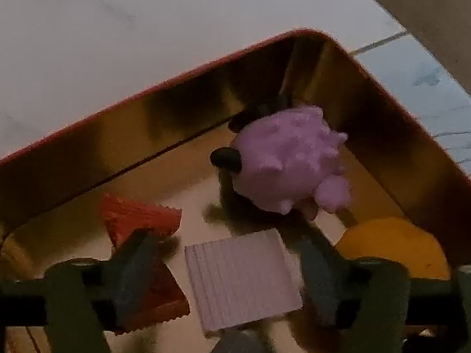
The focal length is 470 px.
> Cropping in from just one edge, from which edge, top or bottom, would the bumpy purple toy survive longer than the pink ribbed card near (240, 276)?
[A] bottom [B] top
A
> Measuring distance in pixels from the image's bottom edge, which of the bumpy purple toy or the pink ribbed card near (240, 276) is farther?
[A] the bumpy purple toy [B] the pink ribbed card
A
